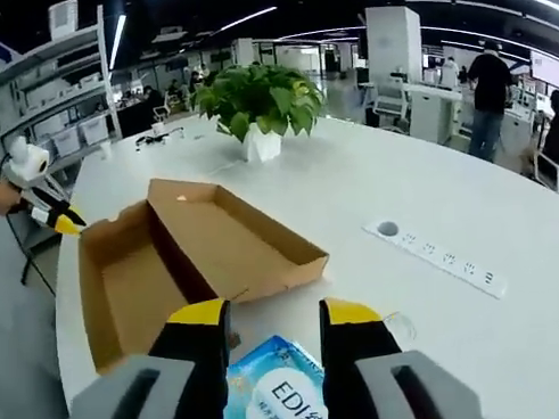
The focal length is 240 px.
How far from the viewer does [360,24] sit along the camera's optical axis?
4.211m

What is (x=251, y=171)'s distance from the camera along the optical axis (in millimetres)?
664

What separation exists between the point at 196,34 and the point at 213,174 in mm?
6675

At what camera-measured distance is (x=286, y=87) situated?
22.59 inches

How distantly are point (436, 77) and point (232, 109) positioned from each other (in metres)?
5.328

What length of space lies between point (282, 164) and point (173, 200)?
1.144 feet

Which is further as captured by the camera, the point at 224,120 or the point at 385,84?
the point at 385,84

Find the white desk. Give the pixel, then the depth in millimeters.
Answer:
[455,303], 251 millimeters

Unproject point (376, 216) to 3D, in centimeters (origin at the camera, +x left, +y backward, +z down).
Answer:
(-18.7, -43.8, 1.6)

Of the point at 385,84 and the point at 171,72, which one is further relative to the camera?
the point at 171,72

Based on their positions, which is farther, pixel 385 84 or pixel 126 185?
pixel 385 84

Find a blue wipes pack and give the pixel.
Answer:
(285, 411)

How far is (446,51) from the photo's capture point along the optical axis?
151.73 inches

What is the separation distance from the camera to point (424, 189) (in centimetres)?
50.2

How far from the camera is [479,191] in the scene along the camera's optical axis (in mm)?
463

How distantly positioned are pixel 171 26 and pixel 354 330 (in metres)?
6.284

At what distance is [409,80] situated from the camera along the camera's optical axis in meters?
4.051

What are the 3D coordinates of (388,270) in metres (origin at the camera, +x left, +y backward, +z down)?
(-0.165, -0.328, 0.094)

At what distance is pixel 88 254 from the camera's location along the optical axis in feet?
1.039
